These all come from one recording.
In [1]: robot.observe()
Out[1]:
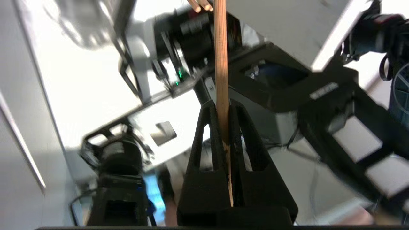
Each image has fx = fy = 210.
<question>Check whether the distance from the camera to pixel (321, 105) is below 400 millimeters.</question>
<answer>Yep.</answer>
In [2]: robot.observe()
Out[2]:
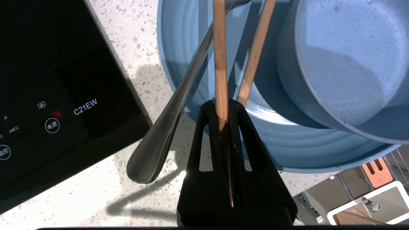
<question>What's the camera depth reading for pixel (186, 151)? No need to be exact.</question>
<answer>Around 171 millimeters.</answer>
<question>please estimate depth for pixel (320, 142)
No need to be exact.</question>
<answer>About 150 millimeters from the camera.</answer>
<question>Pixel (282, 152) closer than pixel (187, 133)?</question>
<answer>Yep.</answer>
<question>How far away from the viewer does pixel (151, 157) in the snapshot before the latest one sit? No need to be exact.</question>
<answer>Pixel (151, 157) in the snapshot before the latest one sits about 490 millimeters away.</answer>
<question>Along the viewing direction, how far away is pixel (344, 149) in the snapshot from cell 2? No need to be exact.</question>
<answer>Looks like 142 millimeters.</answer>
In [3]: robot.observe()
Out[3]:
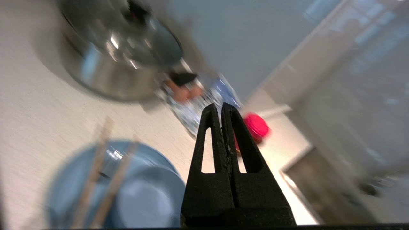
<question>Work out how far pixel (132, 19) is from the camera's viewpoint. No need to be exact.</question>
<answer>Depth: 503 millimeters.</answer>
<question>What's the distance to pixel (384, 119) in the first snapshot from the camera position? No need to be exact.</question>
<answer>Roughly 244 millimeters from the viewpoint.</answer>
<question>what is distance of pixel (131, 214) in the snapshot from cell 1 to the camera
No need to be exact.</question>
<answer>Depth: 343 millimeters.</answer>
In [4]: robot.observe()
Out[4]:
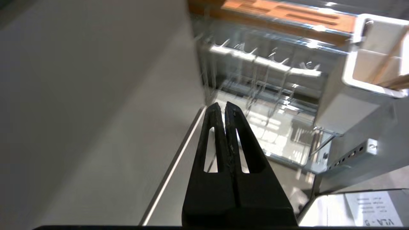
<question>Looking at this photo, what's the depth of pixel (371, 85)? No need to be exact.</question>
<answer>Approximately 302 millimeters.</answer>
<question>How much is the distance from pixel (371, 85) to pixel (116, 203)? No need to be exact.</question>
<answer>Roughly 417 millimeters.</answer>
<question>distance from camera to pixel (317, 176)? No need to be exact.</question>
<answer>Depth: 666 millimeters.</answer>
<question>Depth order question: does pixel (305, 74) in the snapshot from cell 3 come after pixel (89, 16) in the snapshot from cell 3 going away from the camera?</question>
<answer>Yep.</answer>
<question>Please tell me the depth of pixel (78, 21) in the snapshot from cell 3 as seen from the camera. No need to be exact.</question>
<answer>It's 410 millimeters away.</answer>
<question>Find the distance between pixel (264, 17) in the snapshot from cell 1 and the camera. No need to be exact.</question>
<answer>233 millimeters, roughly.</answer>
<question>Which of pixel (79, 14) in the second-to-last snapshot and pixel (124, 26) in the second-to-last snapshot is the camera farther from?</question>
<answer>Pixel (124, 26) in the second-to-last snapshot is further.</answer>
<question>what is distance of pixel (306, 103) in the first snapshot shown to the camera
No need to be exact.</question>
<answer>271 millimeters or so.</answer>
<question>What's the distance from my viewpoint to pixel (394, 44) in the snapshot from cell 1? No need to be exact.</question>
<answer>Roughly 399 millimeters from the viewpoint.</answer>
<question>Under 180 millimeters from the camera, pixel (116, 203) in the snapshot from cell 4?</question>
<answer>Nope.</answer>
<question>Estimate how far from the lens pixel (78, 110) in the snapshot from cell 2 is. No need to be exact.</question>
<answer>Roughly 169 millimeters.</answer>
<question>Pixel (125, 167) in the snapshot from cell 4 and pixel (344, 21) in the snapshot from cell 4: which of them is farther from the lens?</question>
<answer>Pixel (344, 21) in the snapshot from cell 4 is further.</answer>
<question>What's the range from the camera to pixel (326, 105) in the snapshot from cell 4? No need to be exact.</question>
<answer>The camera is 396 millimeters from pixel (326, 105) in the snapshot from cell 4.</answer>
